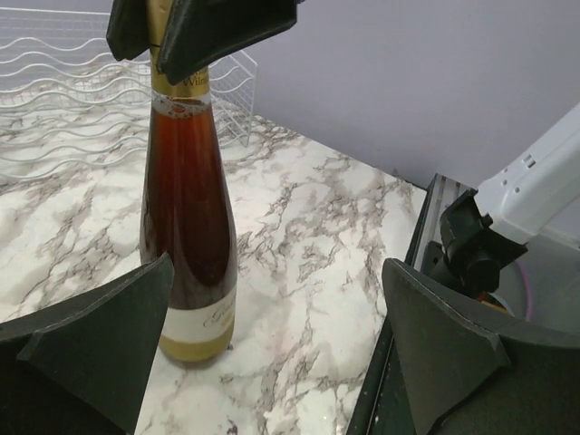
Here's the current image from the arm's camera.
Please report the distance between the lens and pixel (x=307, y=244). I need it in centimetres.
49.9 cm.
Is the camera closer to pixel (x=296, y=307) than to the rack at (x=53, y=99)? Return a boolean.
True
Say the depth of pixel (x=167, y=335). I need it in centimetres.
29.1 cm.
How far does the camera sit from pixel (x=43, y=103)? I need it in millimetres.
600 mm.
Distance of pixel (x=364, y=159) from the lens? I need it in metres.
0.744 m.
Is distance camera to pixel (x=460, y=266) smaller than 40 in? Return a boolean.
True
